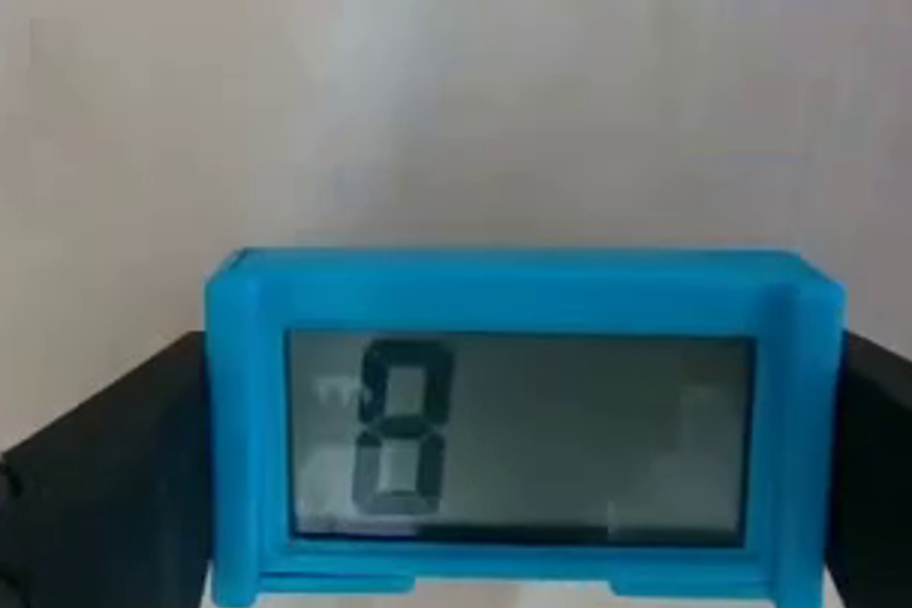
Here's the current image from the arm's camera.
the grey display estimated length: 48 mm
breadth of the grey display: 23 mm
